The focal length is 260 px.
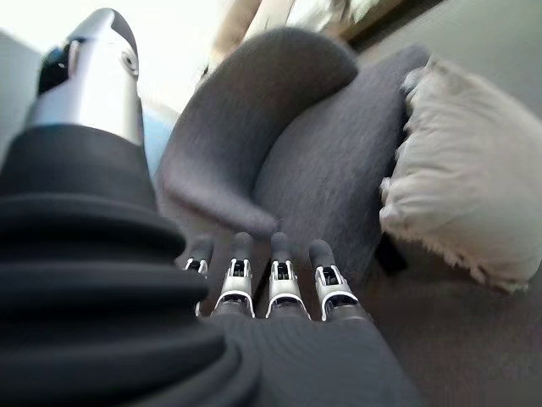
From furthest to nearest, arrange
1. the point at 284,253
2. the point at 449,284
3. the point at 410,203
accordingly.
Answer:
the point at 449,284
the point at 410,203
the point at 284,253

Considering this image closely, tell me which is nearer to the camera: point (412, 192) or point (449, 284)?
point (412, 192)

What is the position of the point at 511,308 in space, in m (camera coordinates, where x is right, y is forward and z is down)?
(0.591, 0.595, 0.275)

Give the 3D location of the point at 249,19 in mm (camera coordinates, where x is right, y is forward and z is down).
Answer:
(-10, 2543, -1597)

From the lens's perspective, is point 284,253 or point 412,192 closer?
point 284,253

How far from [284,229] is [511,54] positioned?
98.5 cm

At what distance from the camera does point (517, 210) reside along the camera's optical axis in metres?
0.503

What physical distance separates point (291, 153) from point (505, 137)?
0.546 meters

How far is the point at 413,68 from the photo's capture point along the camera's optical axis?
67.3cm

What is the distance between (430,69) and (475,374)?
2.332ft

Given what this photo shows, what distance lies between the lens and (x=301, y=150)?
0.872 meters

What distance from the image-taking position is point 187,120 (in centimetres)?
111.5

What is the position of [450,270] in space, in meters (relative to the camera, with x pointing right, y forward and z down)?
(0.547, 0.728, 0.229)

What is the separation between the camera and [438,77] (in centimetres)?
60.5

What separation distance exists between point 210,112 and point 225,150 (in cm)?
17.6

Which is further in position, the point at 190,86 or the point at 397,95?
the point at 190,86

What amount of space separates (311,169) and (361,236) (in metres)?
0.237

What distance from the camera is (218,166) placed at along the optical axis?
107.6 centimetres

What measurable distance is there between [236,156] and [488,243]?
2.753 feet

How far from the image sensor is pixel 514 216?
1.654 feet

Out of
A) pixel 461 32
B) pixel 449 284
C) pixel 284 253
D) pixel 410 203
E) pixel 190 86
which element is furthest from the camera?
pixel 190 86

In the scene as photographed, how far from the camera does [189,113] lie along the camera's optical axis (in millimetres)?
1124

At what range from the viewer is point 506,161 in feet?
1.648
